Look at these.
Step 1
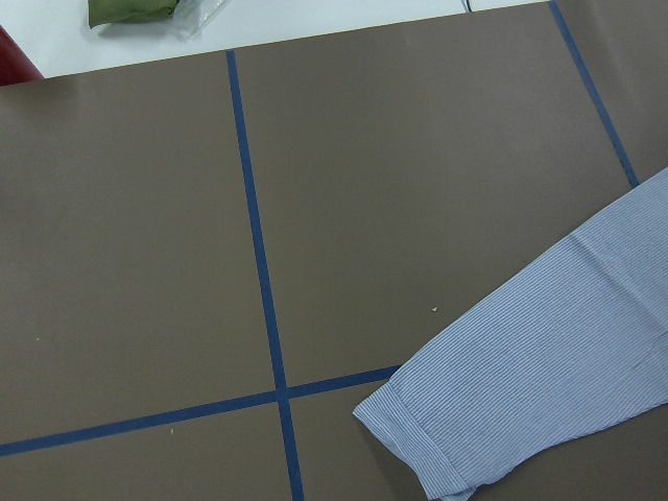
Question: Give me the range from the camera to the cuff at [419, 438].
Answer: 16.7in

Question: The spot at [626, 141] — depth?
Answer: 20.9in

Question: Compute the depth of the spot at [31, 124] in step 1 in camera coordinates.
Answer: 21.1in

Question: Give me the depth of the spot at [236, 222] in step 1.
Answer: 19.6in

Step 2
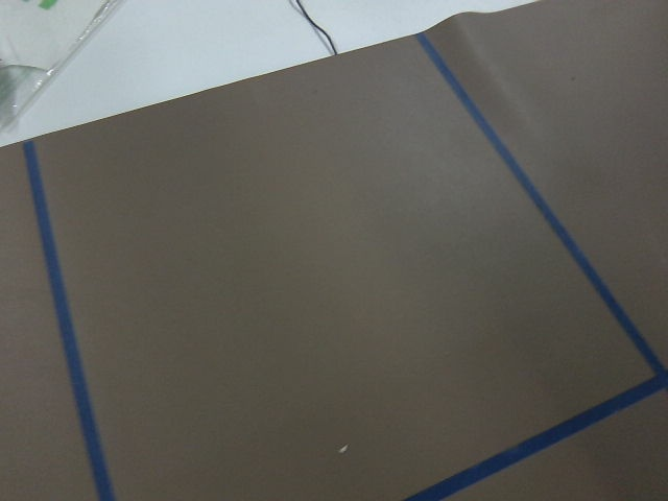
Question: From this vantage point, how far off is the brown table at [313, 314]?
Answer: 14.8in

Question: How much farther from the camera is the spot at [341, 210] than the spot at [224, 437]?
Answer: 3.2in

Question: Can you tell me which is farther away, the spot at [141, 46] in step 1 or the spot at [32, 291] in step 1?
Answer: The spot at [141, 46] in step 1

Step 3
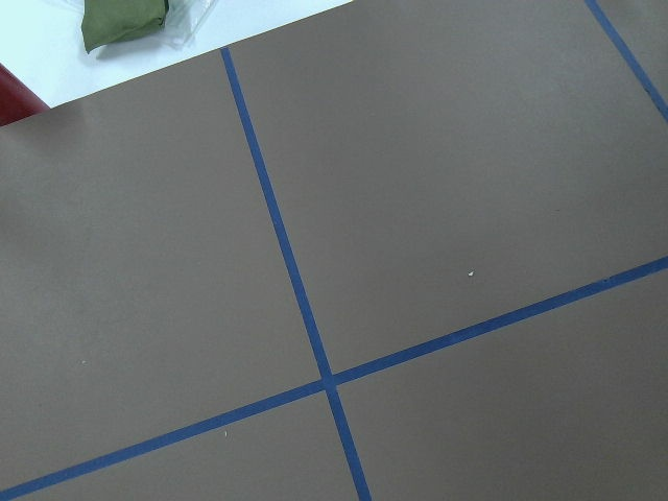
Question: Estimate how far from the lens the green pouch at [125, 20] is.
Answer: 27.0in

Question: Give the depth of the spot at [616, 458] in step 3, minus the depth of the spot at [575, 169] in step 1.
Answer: -5.1in

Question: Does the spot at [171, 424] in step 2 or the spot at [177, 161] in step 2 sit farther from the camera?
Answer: The spot at [177, 161] in step 2

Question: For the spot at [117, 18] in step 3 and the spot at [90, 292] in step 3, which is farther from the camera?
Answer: The spot at [117, 18] in step 3

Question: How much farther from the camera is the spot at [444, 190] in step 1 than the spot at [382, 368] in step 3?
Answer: 3.0in

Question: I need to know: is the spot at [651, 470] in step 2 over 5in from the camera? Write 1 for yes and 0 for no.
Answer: 1

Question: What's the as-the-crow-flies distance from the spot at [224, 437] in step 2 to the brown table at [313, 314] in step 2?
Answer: 4.2in

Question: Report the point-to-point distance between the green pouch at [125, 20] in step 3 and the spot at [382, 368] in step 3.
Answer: 23.8in

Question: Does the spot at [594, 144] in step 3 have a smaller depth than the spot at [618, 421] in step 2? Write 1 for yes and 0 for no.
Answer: 0

